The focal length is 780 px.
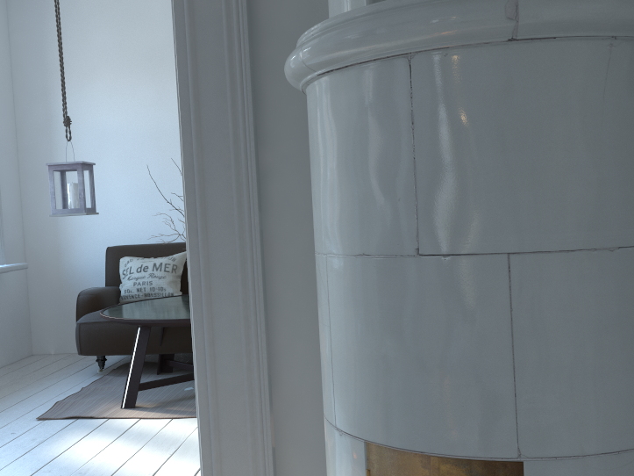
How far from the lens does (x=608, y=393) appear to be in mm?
1183

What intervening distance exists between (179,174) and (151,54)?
36.7 inches

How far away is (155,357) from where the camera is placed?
570 cm

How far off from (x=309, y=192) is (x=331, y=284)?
0.49m

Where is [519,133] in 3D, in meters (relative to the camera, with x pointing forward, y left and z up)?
(1.16, -0.30, 0.15)

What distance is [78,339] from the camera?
511cm

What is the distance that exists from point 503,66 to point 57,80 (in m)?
5.44

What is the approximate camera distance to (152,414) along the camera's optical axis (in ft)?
13.3

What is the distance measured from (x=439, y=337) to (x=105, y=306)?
444 cm

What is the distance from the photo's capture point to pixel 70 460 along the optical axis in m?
3.34

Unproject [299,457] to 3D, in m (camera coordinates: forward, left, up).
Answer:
(1.87, 0.04, -0.53)

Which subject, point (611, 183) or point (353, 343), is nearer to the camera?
point (611, 183)

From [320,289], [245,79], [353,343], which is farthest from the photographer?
[245,79]

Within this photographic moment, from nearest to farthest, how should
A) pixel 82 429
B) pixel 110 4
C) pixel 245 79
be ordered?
pixel 245 79, pixel 82 429, pixel 110 4

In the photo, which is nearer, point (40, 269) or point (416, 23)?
point (416, 23)

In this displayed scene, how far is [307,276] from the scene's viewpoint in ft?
6.06

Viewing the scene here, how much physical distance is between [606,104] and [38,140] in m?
5.55

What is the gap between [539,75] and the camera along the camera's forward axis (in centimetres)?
116

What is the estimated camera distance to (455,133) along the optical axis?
118 centimetres

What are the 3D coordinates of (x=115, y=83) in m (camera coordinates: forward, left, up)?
(5.96, 1.54, 1.18)

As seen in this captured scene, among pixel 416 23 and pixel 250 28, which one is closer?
pixel 416 23

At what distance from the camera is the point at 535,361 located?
1173 mm

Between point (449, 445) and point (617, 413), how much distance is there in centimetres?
26
